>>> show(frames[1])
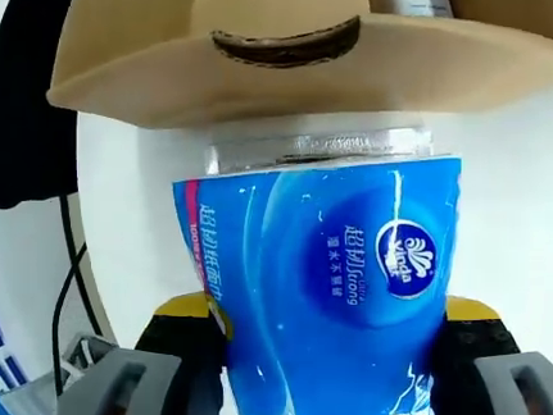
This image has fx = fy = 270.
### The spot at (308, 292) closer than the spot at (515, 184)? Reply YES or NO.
YES

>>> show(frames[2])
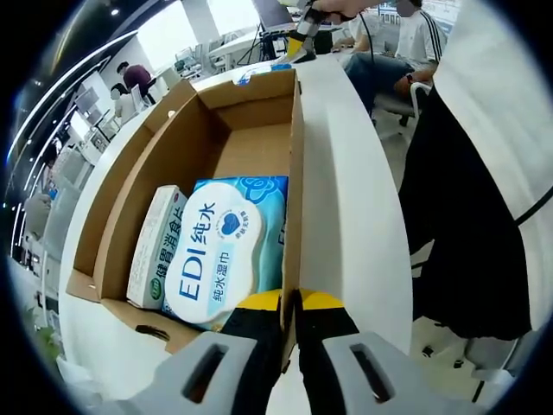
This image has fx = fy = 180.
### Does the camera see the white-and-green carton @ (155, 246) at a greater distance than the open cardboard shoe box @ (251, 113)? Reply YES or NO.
NO

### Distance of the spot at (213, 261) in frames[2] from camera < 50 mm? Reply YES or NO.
NO

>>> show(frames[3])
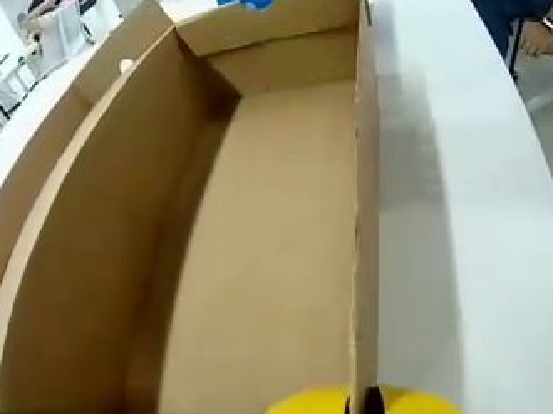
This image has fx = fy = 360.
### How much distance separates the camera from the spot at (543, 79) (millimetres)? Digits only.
1069

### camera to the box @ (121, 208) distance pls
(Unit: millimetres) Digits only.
208

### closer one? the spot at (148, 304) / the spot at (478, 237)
spot at (478, 237)

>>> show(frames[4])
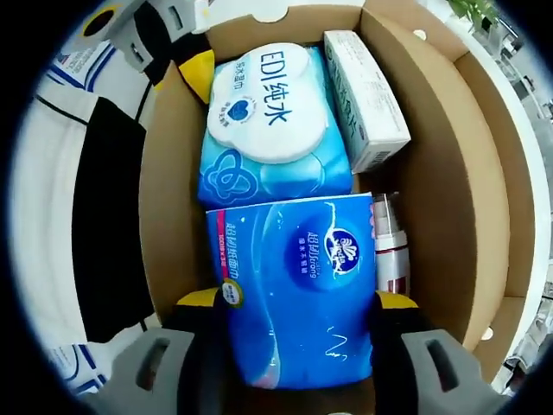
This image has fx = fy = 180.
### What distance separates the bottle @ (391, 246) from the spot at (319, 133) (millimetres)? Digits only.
88

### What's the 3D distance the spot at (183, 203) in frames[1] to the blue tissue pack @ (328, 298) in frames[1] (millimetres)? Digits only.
53

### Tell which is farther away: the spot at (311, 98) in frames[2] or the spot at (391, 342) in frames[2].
spot at (311, 98) in frames[2]

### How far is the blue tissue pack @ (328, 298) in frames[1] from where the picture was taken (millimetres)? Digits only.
71

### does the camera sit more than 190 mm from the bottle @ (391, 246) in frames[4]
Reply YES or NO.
NO

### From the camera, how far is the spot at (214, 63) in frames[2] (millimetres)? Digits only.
1572

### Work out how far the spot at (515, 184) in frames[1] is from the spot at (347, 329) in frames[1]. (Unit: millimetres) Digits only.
134

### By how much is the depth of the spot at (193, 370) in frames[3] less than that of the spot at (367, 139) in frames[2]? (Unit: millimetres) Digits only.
49

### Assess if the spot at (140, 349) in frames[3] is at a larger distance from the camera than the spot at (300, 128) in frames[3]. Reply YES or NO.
NO

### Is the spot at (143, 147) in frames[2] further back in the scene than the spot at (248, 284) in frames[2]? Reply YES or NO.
YES

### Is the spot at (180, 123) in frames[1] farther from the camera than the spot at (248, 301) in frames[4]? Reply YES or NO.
YES

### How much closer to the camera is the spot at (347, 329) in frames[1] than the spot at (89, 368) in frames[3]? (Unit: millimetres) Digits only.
93

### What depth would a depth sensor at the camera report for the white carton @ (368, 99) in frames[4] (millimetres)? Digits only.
85

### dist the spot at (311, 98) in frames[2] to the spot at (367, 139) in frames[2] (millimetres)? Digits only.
154

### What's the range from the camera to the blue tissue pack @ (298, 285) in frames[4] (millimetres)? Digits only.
86

